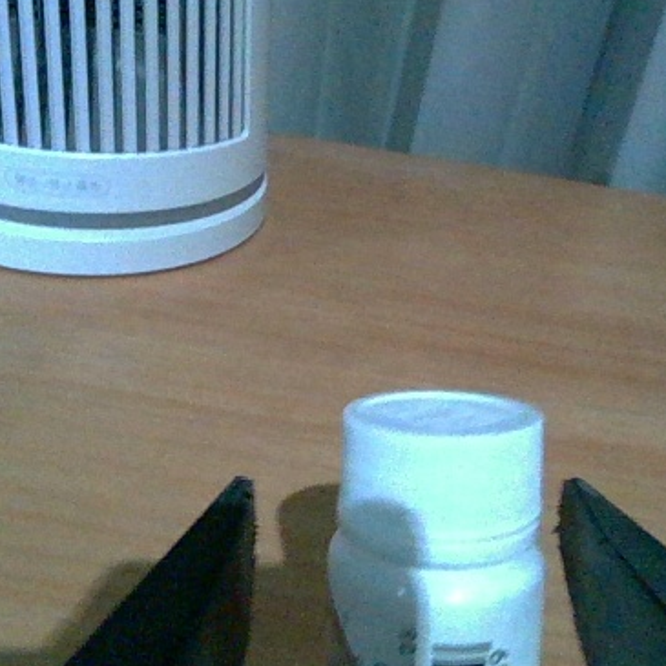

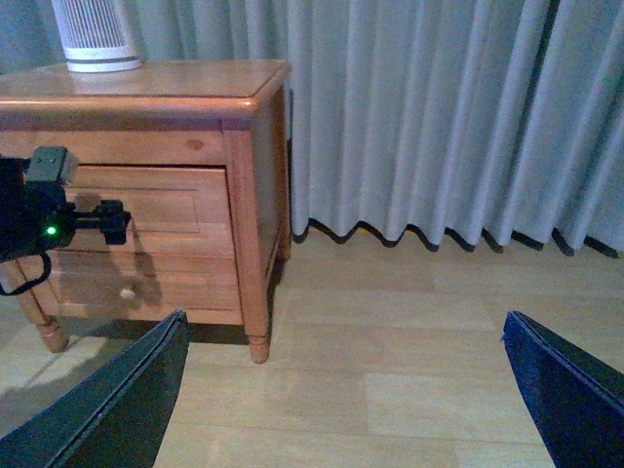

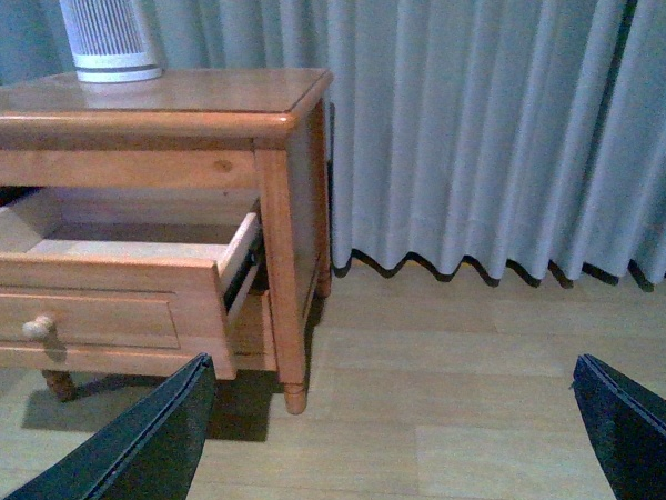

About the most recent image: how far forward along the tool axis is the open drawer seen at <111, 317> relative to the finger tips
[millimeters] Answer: ~269 millimeters
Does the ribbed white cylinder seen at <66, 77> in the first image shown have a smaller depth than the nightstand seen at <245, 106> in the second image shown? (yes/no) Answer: yes
